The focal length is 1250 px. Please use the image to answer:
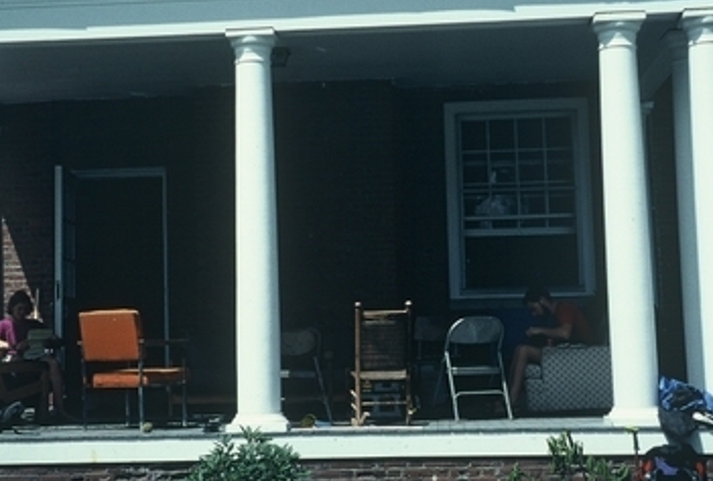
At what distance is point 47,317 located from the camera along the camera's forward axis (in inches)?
528

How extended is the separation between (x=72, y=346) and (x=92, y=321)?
3349 millimetres

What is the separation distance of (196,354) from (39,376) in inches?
59.0

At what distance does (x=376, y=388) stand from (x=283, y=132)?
10.6 feet

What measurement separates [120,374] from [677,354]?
620cm

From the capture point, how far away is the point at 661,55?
11.2 metres

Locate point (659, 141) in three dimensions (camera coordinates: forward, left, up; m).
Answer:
(13.34, -3.19, 1.05)

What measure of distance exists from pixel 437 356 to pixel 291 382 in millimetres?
1460

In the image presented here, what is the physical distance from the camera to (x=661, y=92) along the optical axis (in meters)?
13.3

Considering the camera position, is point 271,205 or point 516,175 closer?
point 271,205

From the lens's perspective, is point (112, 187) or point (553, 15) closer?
point (553, 15)

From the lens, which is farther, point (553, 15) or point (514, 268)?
point (514, 268)

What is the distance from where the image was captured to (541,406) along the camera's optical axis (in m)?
11.1

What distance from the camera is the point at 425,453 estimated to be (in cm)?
936

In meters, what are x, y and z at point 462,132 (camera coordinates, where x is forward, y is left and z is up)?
(13.28, -1.12, 1.14)

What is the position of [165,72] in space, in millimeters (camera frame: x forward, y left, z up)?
(12066, 1856, 1639)

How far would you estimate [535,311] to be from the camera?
37.2 feet

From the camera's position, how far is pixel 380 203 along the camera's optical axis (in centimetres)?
1266

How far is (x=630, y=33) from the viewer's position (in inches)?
380

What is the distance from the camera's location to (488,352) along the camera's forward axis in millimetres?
12301

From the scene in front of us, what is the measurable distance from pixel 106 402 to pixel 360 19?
532 centimetres
